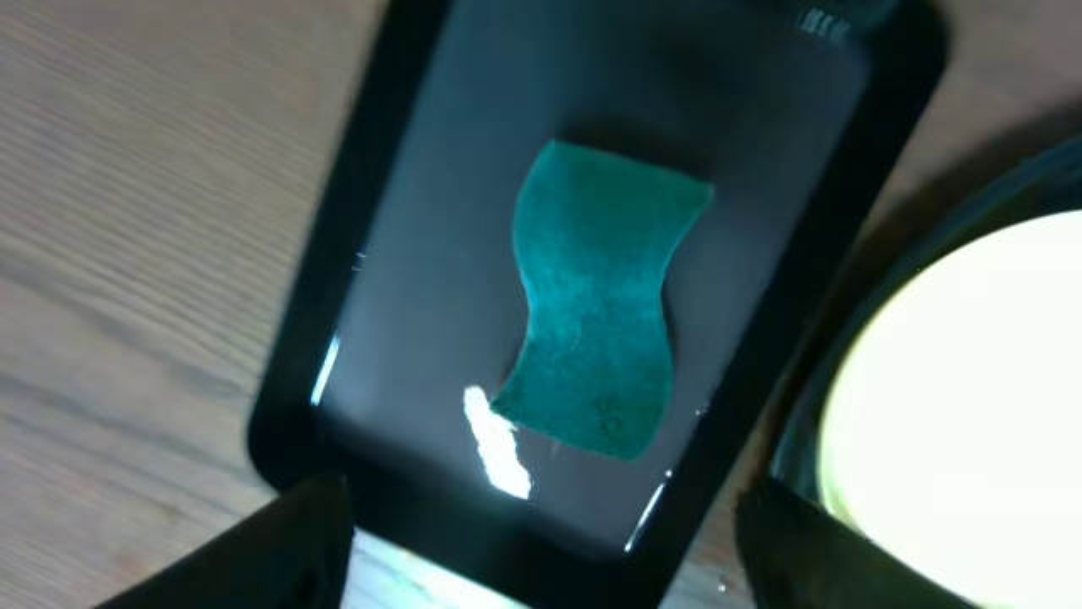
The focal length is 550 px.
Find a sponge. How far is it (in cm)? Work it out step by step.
Position in the image: (595, 322)
Opposite edges: (563, 442), (623, 157)
Size in pixels = sqrt((623 - 563)^2 + (442 - 157)^2) = 291 px
Real size ≈ 11.5 cm
Depth = focal length * real size / size in pixels = 550 * 11.5 / 291 = 21.7 cm
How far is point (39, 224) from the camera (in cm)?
26.8
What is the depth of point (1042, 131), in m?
0.217
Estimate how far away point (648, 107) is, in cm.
22.9
